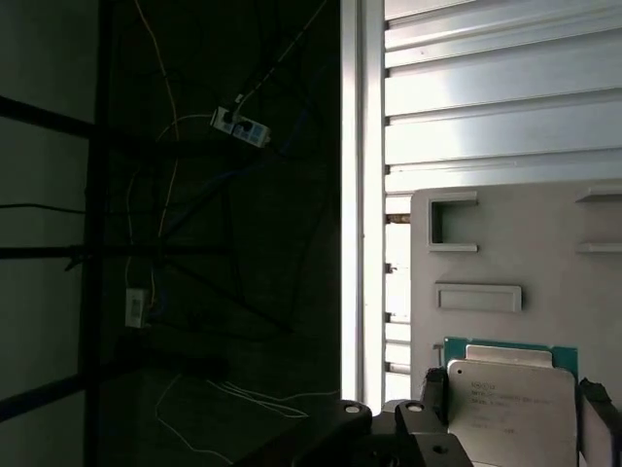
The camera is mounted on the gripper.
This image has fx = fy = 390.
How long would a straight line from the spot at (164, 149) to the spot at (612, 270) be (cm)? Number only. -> 138.8
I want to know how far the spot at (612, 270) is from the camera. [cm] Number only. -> 19.5
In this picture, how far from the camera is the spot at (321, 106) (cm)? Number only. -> 108.4
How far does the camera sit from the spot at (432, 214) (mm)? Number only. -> 219
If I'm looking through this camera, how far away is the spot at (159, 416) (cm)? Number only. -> 138.4
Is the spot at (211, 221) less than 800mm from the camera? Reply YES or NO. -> NO
